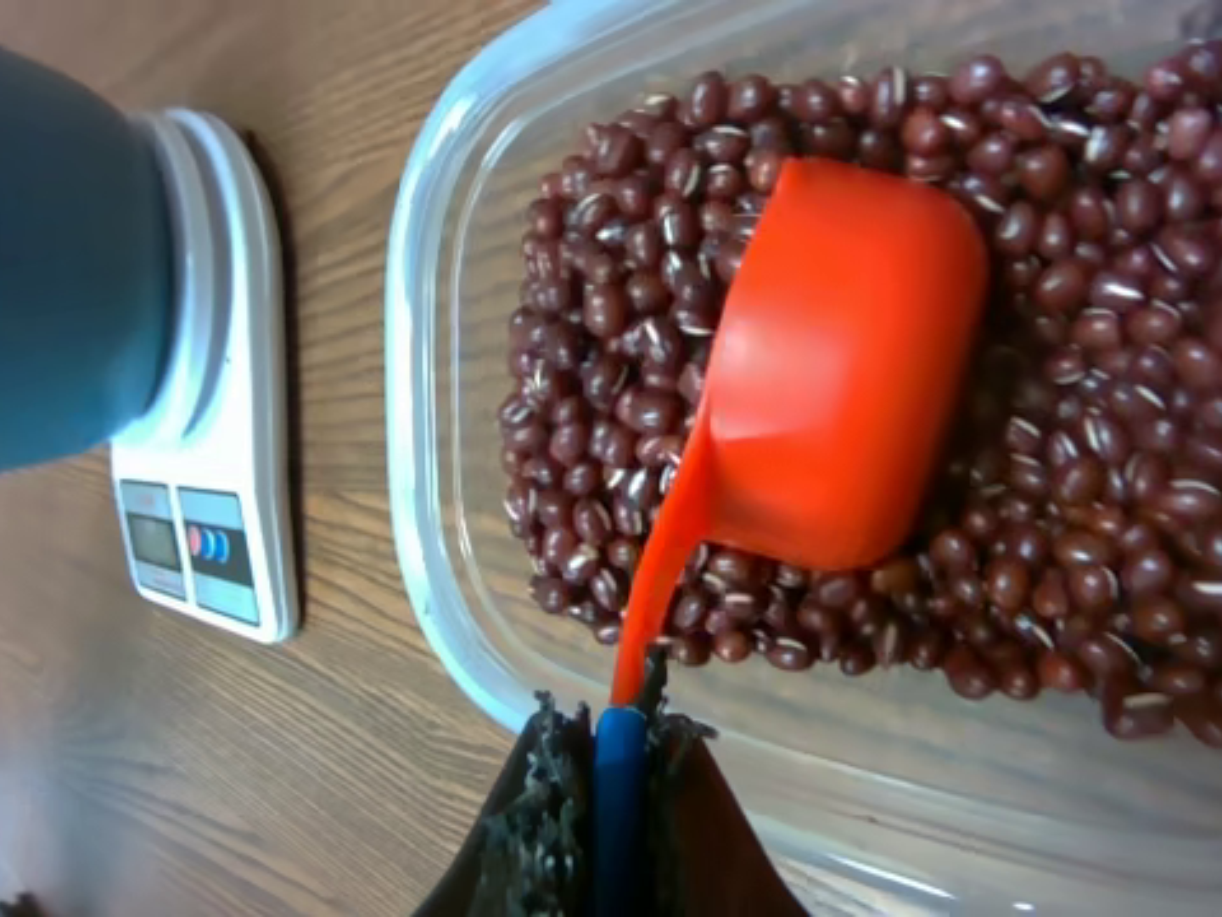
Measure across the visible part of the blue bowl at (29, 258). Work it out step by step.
Real size ≈ 13.9 cm
Opposite edges: (7, 51), (50, 459)
Apparent size = √((50 - 7)² + (459 - 51)²) = 410 px
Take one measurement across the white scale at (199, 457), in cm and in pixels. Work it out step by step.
Real size ≈ 21.5 cm
Opposite edges: (184, 110), (209, 624)
Apparent size = √((209 - 184)² + (624 - 110)²) = 515 px
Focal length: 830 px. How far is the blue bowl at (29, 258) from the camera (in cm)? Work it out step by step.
Depth = focal length · real size / apparent size = 830 · 13.9 / 410 = 28.1 cm
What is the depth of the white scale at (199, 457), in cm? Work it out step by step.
Depth = focal length · real size / apparent size = 830 · 21.5 / 515 = 34.7 cm
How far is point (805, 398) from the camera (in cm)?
10.3
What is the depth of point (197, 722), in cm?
41.3
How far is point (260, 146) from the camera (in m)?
0.344
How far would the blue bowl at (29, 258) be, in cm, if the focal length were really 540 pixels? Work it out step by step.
Depth = focal length · real size / apparent size = 540 · 13.9 / 410 = 18.3 cm
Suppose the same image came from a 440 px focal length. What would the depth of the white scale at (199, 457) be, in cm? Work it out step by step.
Depth = focal length · real size / apparent size = 440 · 21.5 / 515 = 18.4 cm
